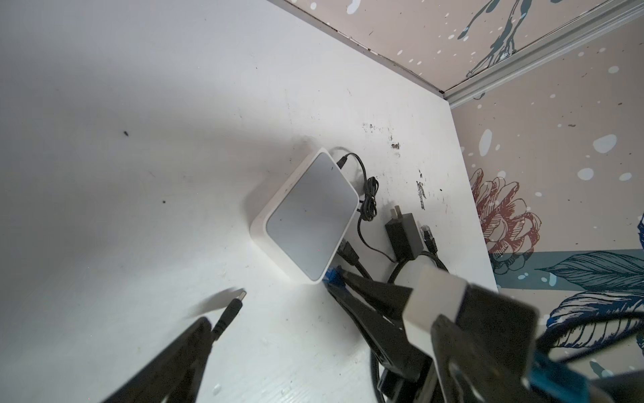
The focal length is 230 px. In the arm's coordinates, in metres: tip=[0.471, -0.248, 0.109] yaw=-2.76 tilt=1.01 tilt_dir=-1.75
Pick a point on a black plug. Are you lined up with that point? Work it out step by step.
Black plug: pixel (401, 228)
Spot straight below the gripper: (238, 310)
Offset right in the picture ≈ 0.190 m
Offset up in the picture ≈ 0.074 m
Picture right, in the arm's axes = (cos(yaw), sin(yaw)) = (cos(-2.76), sin(-2.76)) = (-0.928, -0.372)
Picture up, in the arm's axes = (-sin(yaw), cos(yaw)) = (0.372, -0.928)
Move = offset right × picture right + offset up × picture up = 0.190 × (-0.928, -0.372) + 0.074 × (0.372, -0.928) = (-0.149, -0.139) m
Target = tip + move = (0.471, -0.248) + (-0.149, -0.139) = (0.322, -0.387) m
Length of the move = √((-0.149)² + (-0.139)²) = 0.204 m
Lined up (within 0.02 m)? 0.204 ≥ 0.02, so no
